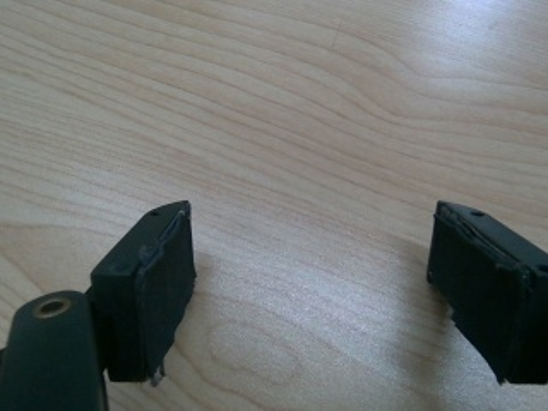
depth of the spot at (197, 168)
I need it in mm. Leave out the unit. 126
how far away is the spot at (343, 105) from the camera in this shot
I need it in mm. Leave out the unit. 139
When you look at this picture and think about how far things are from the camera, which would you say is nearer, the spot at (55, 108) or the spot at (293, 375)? spot at (293, 375)
